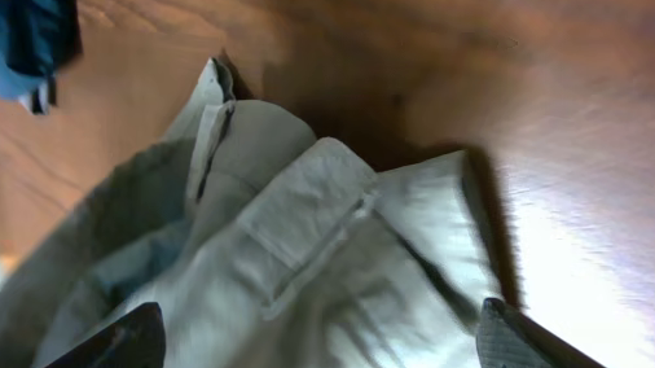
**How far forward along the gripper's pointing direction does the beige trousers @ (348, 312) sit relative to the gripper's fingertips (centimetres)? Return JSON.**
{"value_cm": 8.5}

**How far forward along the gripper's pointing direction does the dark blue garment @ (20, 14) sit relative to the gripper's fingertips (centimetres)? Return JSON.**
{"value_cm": 33.8}

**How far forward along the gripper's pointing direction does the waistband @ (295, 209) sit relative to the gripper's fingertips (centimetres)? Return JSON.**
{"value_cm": 7.5}

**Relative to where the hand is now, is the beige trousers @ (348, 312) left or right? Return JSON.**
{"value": "right"}

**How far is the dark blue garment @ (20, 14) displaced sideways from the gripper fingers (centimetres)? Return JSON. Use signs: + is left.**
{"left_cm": 27.7}

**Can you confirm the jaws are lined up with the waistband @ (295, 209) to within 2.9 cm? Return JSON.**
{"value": true}

